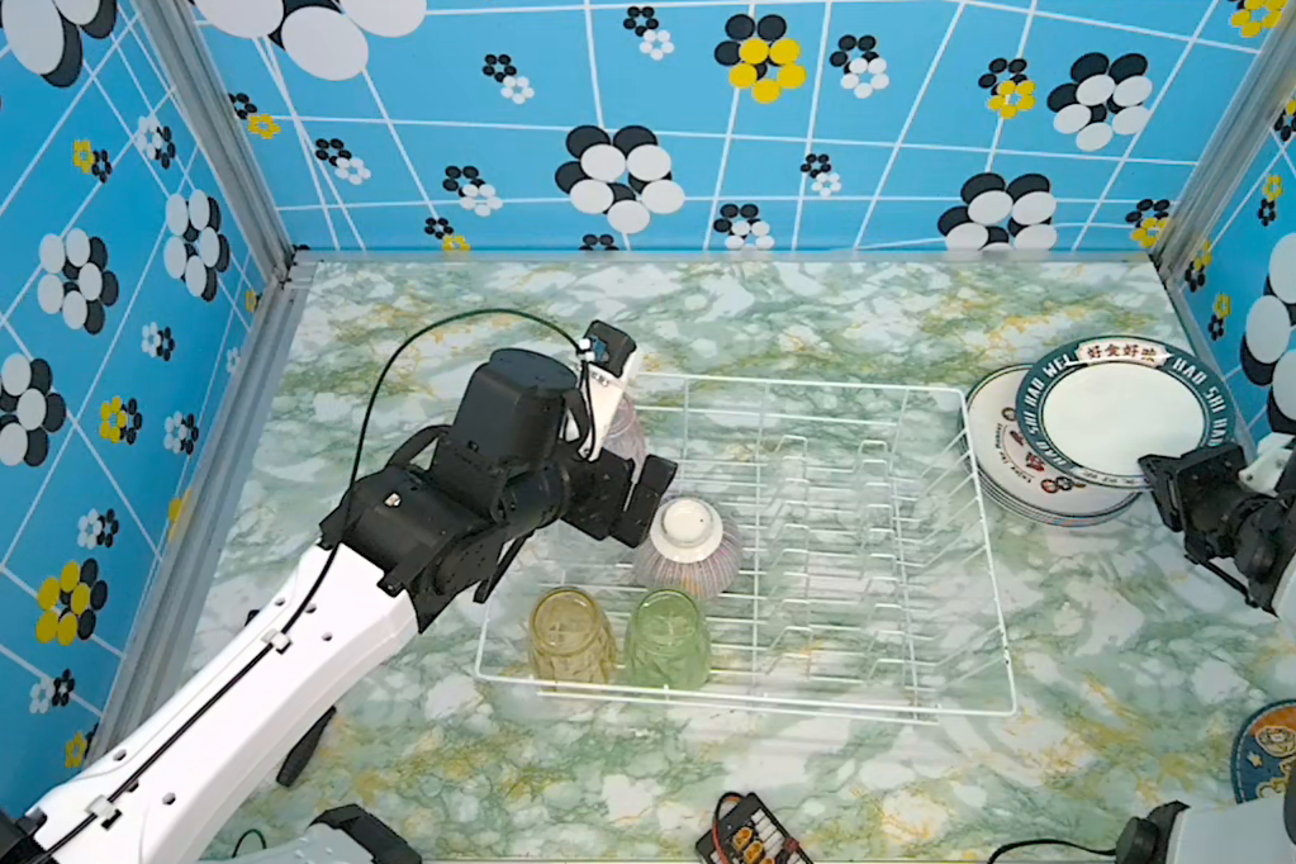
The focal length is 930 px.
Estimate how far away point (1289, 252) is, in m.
1.033
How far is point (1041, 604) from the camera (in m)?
0.923
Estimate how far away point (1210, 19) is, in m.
0.998
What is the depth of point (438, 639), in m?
0.907
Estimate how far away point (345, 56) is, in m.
1.042
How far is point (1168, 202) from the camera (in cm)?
119.6
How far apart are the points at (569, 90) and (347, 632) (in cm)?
75.0
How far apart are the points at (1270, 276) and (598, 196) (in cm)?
80.0
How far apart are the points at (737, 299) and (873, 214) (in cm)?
21.7
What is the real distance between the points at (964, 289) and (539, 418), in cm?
78.5
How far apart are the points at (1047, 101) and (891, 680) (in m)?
0.678
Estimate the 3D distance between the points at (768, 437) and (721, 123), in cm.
38.1
